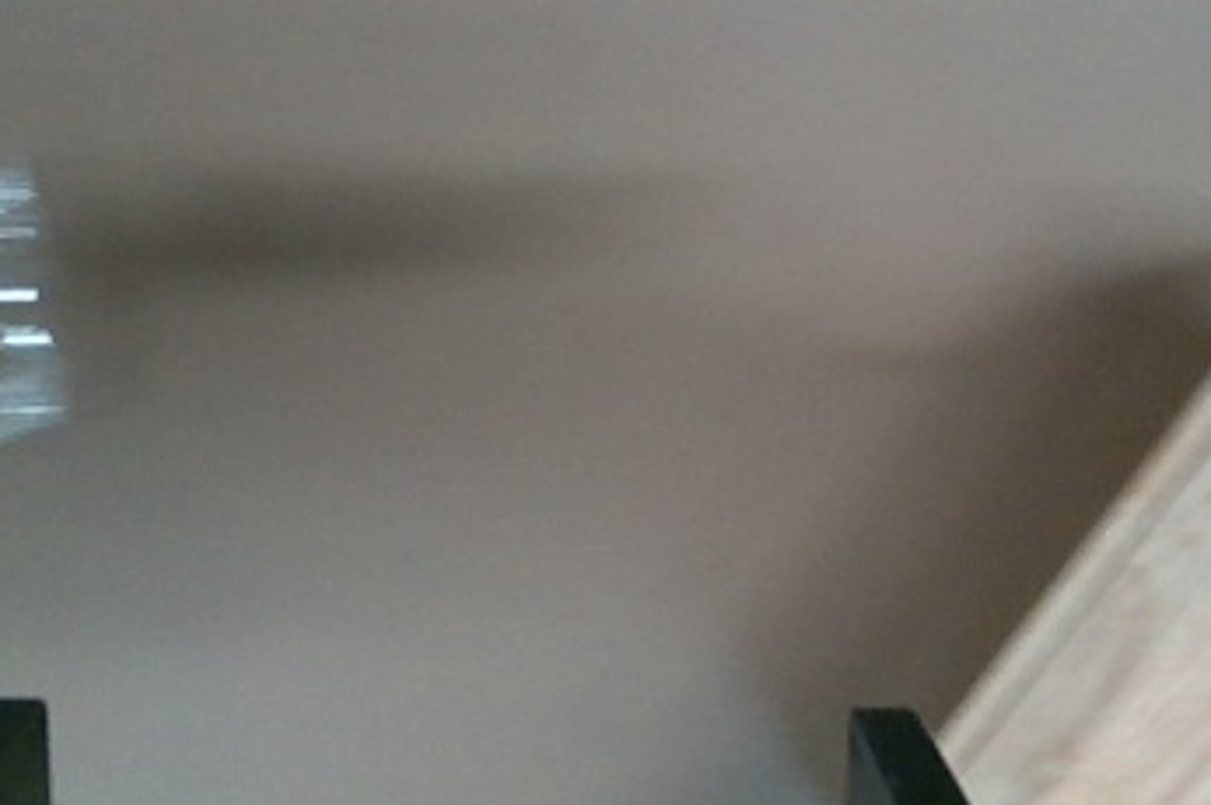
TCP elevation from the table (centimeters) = 26.8
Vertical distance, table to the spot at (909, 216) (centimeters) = 0.0
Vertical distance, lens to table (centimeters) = 39.4
